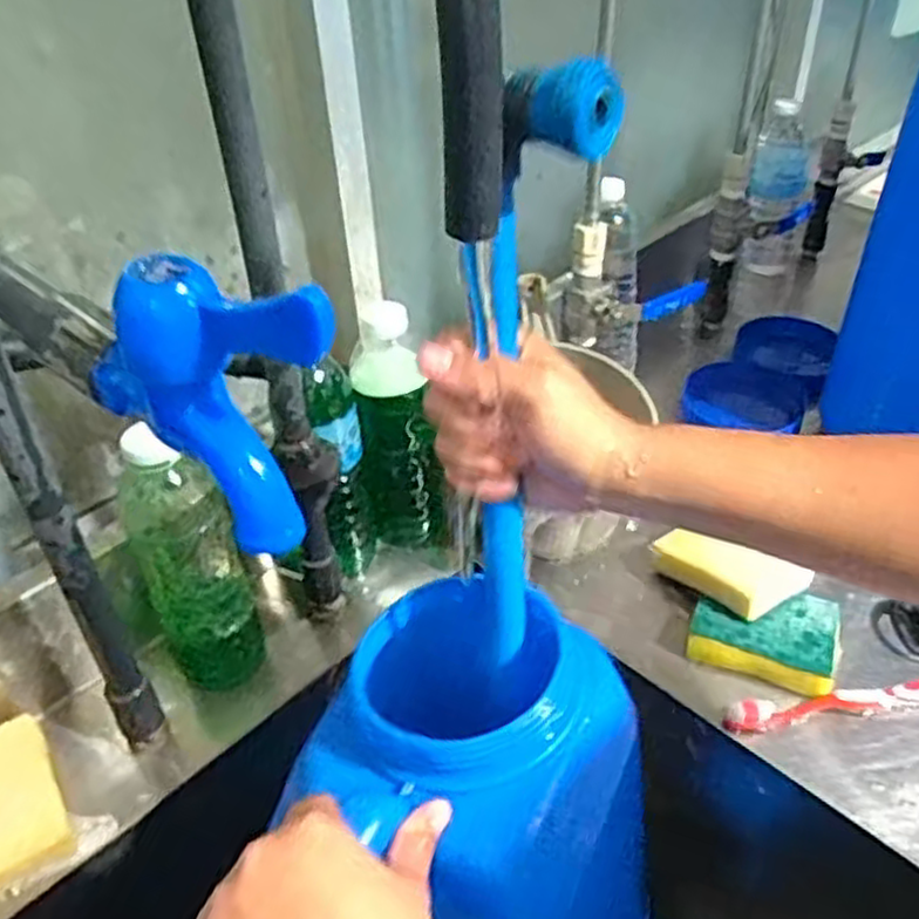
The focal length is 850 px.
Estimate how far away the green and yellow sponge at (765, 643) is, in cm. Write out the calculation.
Opposite edges: (688, 625), (839, 652)
Physical size ~ 11.2 cm
Apparent size = sqrt((839 - 688)**2 + (652 - 625)**2) = 153 px
Depth = focal length * physical size / apparent size = 850 * 11.2 / 153 = 62.2 cm
